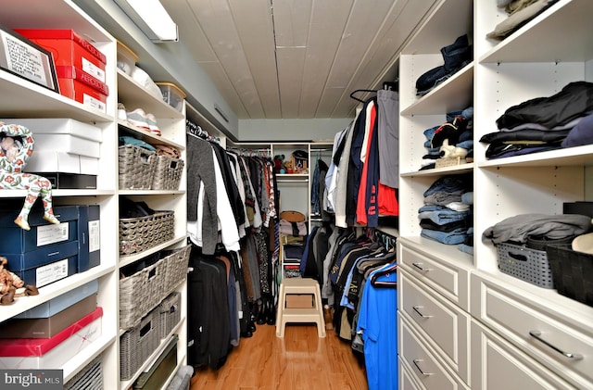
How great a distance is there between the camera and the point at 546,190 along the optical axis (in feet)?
2.83

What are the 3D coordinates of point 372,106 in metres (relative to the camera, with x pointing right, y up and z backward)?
(0.47, 0.55, -1.53)

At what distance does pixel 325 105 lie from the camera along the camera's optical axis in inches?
105

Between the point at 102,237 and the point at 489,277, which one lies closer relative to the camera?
the point at 489,277

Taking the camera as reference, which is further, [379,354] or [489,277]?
[379,354]

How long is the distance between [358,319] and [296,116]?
2.38 m

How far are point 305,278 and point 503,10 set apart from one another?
2407mm

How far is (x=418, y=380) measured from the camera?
1168 mm

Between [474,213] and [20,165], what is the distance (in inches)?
54.7

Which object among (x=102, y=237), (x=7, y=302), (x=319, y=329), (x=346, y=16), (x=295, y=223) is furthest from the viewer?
(x=295, y=223)

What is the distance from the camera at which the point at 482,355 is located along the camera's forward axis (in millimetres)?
796

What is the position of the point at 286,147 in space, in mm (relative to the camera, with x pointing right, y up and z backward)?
(-128, 623, -3262)

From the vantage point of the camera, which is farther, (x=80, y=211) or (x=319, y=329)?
(x=319, y=329)

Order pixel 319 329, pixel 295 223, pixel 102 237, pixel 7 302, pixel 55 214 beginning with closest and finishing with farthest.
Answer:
pixel 7 302, pixel 55 214, pixel 102 237, pixel 319 329, pixel 295 223

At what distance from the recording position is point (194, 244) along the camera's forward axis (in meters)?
1.63

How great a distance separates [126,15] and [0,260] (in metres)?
0.97

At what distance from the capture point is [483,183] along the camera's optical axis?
864 millimetres

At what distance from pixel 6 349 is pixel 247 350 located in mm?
1628

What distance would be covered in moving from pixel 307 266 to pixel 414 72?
202 centimetres

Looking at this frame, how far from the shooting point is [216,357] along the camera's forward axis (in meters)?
1.66

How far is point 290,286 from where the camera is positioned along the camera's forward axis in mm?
2340

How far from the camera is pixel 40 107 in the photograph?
768 millimetres

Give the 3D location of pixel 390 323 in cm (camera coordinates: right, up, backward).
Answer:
(55, -76, -146)
